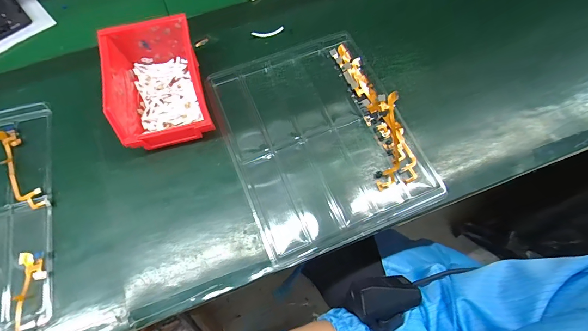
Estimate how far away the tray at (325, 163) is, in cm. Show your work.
Edge pixels: (291, 48), (362, 237)
Real span: about 25.7 cm
Span in pixels = sqrt((362 - 291)^2 + (237 - 48)^2) = 202 px
Focal length: about 310 px
Depth = focal length * real span / span in pixels = 310 * 25.7 / 202 = 39.4 cm
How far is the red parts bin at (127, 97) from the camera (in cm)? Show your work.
Edge pixels: (137, 22), (166, 146)
Real span: about 16.0 cm
Span in pixels = sqrt((166 - 137)^2 + (146 - 22)^2) = 127 px
Depth = focal length * real span / span in pixels = 310 * 16.0 / 127 = 39.1 cm
